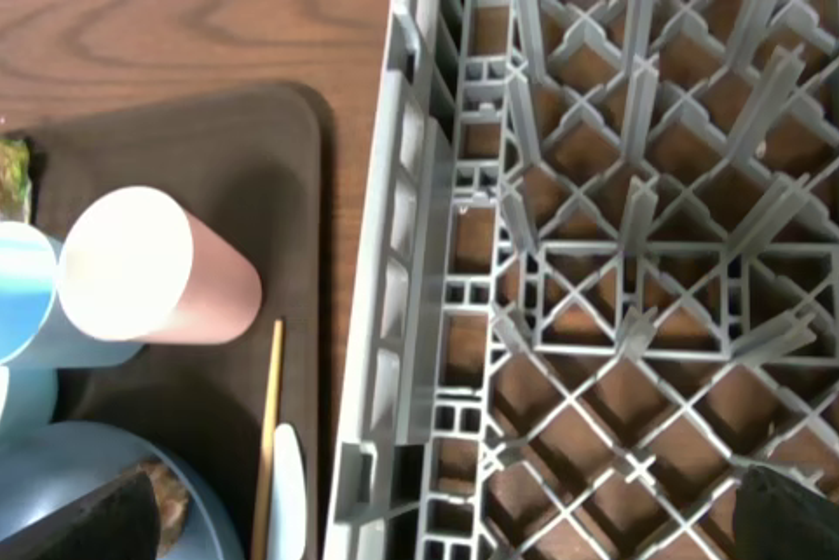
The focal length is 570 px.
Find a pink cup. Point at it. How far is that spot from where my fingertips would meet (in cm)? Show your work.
Where the fingertips would meet: at (450, 519), depth ≈ 9.5 cm
Pink cup: at (156, 281), depth ≈ 31.5 cm
Forward = object depth − fingertip depth = 31.5 − 9.5 = 22.0 cm
Right of the fingertips ≈ -16.5 cm
Down from the fingertips ≈ -5.1 cm
Straight-line distance = √(forward² + right² + down²) = √(22.0² + (-16.5)² + (-5.1)²) = 28.0 cm
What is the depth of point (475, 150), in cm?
33.1
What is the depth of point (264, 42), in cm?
39.3
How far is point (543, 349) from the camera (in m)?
0.290
